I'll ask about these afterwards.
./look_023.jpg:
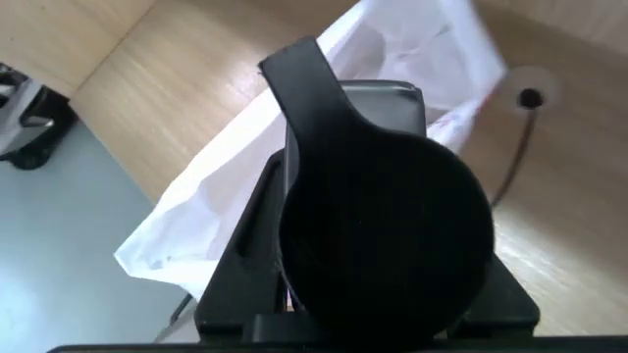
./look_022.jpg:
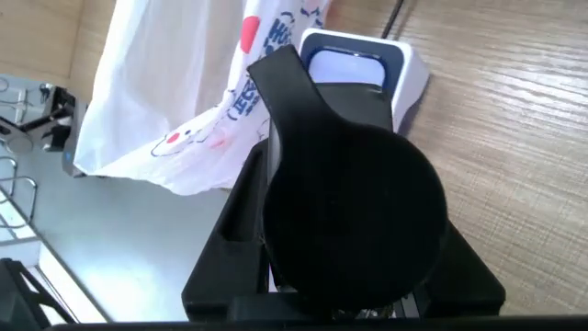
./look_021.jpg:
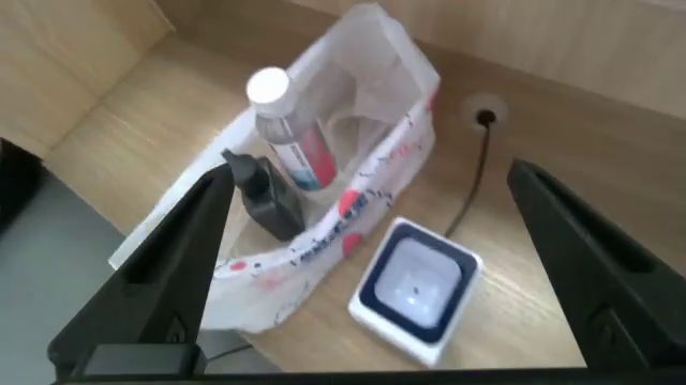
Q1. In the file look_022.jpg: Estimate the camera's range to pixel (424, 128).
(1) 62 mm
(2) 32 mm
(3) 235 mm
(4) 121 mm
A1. (3)

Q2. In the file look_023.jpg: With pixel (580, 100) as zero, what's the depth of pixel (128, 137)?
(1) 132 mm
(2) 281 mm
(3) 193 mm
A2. (1)

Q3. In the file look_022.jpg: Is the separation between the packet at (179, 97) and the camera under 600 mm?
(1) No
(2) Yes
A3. (2)

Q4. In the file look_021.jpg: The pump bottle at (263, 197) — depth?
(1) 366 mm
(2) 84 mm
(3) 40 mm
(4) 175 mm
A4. (1)

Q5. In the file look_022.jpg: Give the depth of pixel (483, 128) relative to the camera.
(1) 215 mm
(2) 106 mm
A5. (1)

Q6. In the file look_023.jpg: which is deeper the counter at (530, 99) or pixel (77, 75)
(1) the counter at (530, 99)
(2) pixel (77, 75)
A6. (2)

